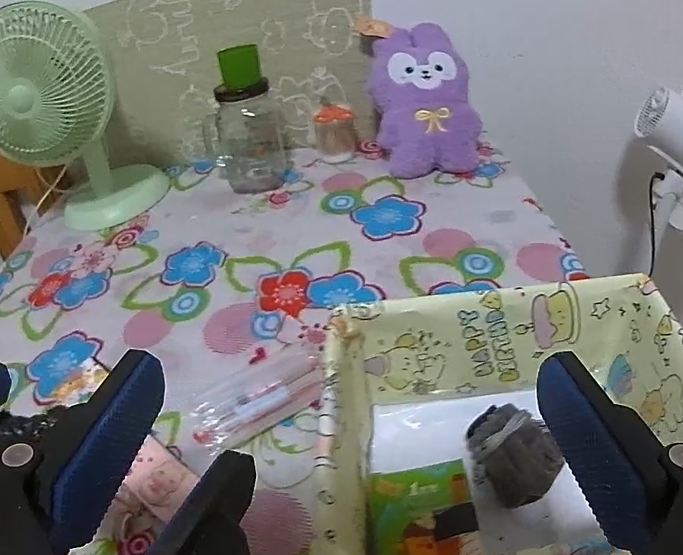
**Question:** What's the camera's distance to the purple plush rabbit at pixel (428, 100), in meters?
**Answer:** approximately 0.552 meters

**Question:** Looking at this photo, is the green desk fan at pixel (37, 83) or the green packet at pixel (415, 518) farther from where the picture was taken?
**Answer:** the green desk fan

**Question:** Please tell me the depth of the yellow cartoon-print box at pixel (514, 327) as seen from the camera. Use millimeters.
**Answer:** approximately 262 millimeters

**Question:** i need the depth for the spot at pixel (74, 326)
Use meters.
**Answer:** approximately 0.424 meters

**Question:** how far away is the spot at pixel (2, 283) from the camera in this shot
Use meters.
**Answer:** approximately 0.499 meters

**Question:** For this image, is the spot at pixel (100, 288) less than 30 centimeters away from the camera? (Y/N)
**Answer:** N

